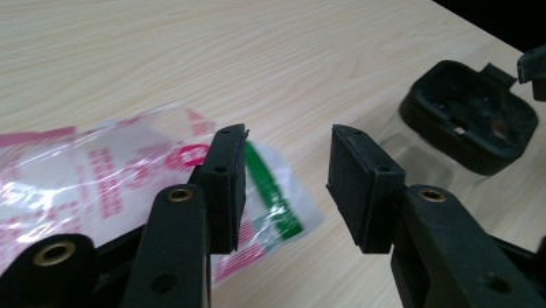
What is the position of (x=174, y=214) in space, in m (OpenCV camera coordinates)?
(-0.022, 0.014, 0.066)

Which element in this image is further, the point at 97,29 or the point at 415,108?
the point at 97,29

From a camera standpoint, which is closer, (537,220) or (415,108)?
(415,108)

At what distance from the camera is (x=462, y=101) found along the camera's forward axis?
0.621 feet

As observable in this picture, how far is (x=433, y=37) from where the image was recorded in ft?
1.381

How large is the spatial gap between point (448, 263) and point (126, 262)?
2.65 inches

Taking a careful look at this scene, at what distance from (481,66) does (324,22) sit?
220mm

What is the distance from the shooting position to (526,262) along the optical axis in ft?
0.213

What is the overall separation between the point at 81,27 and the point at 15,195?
227 mm

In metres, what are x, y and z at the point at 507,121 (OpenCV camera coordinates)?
(0.146, -0.020, 0.185)

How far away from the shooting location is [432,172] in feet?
0.684

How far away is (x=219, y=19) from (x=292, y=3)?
11.8cm

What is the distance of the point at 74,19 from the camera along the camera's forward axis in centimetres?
30.5

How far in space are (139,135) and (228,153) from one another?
105 mm

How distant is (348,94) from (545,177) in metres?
0.207

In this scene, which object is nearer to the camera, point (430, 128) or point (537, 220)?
point (430, 128)

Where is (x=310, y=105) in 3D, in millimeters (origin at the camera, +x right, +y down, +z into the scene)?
(37, -48, 291)

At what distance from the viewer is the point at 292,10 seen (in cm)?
39.6

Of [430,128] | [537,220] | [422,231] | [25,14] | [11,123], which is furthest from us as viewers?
[25,14]

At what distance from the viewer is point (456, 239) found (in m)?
0.059

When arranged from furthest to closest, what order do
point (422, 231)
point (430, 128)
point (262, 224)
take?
point (430, 128)
point (262, 224)
point (422, 231)

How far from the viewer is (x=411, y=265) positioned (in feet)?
0.237

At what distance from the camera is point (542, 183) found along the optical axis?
0.940 ft
